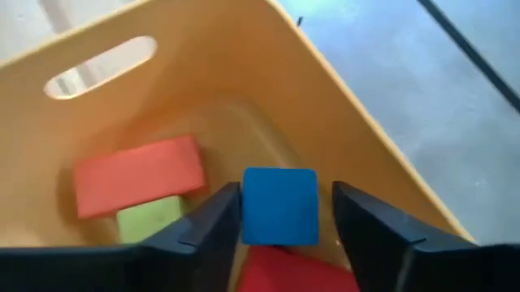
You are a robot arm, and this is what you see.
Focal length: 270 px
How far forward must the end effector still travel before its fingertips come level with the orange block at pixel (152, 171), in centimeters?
1.8 cm
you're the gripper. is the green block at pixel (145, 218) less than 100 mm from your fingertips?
yes
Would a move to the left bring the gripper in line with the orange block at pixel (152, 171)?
yes
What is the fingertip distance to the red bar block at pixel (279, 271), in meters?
0.037 m
